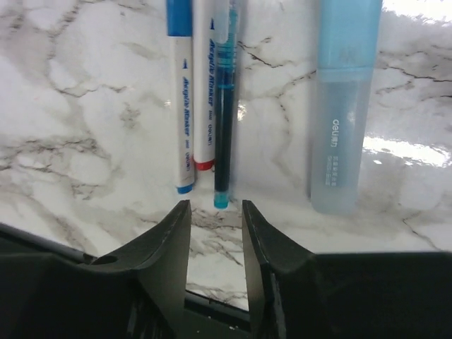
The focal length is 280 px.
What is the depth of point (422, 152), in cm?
13.9
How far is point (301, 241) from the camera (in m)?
0.18
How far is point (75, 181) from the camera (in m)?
0.21
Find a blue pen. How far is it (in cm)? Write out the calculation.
Position in the image: (184, 17)
Edge pixels: (171, 97), (192, 96)
Apparent size = sqrt((192 - 171)^2 + (97 - 96)^2) = 21 px
Real size ≈ 1.1 cm
Depth = focal length * real size / apparent size = 280 * 1.1 / 21 = 14.7 cm
